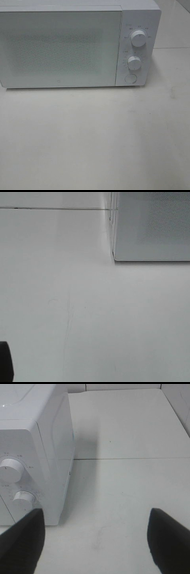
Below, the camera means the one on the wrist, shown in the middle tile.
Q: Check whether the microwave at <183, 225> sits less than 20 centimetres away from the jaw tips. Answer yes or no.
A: no
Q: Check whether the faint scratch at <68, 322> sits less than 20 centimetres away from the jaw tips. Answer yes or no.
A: no
